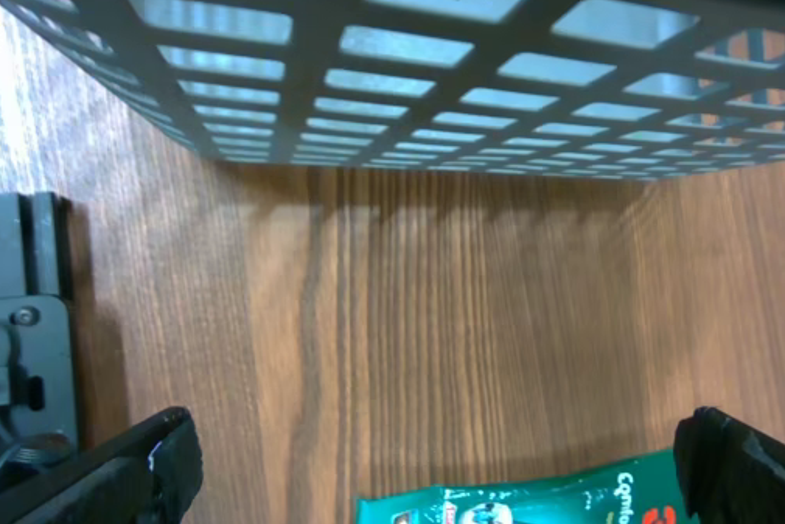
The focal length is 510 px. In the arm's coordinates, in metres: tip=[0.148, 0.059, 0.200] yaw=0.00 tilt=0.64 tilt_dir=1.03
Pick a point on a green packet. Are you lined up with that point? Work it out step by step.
Green packet: pixel (617, 499)
Spot straight below the gripper: (308, 342)
Gap right in the picture ~ 0.207 m
Gap up in the picture ~ -0.109 m
Picture right, in the arm's axes = (cos(yaw), sin(yaw)) = (cos(0.00), sin(0.00)) = (1.000, 0.000)
Picture up, in the arm's axes = (-sin(yaw), cos(yaw)) = (0.000, 1.000)
Move = gap right * picture right + gap up * picture up = 0.207 * (1.000, 0.000) + (-0.109) * (0.000, 1.000) = (0.207, -0.109) m
Target = tip + move = (0.148, 0.059) + (0.207, -0.109) = (0.355, -0.050) m
Length of the move = sqrt(0.207**2 + (-0.109)**2) = 0.234 m
Lined up (within 0.02 m)? 0.234 >= 0.02, so no
